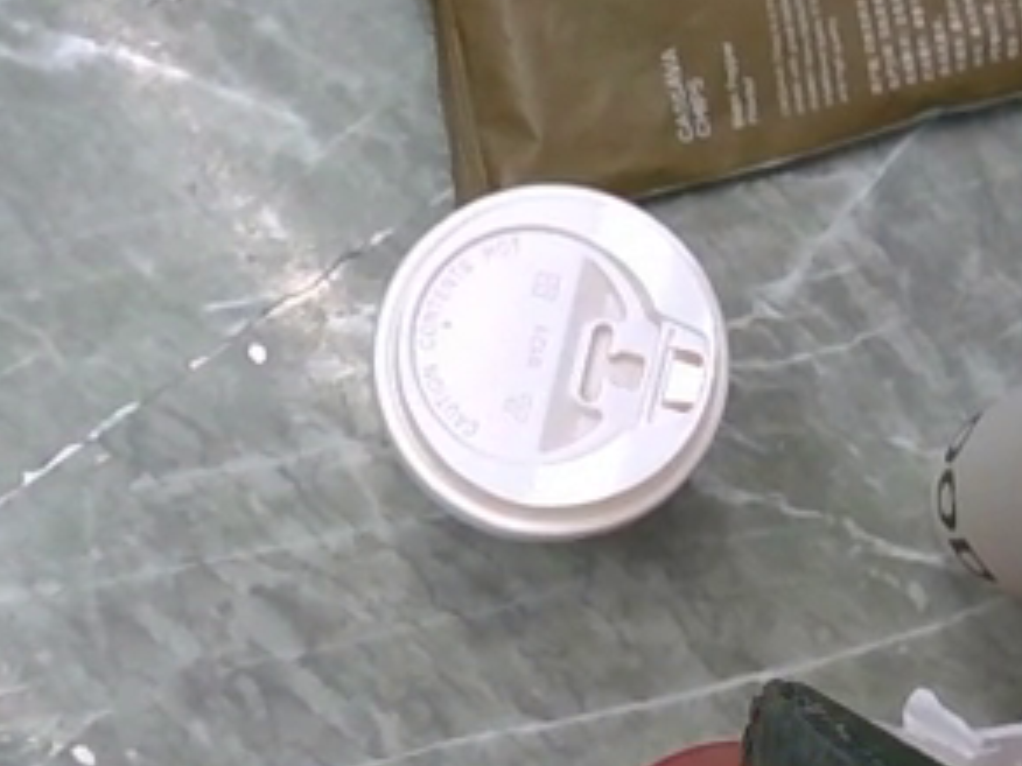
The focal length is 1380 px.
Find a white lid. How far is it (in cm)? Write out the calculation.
Location: (547, 358)
Endpoints: (372, 363), (729, 363)
Size in pixels = 729 - 372 = 357 px
Real size ≈ 8.8 cm
Distance = focal length × real size / size in pixels = 1380 × 8.8 / 357 = 34.0 cm
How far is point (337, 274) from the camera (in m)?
0.457
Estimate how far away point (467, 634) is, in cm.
45.0
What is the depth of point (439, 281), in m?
0.344
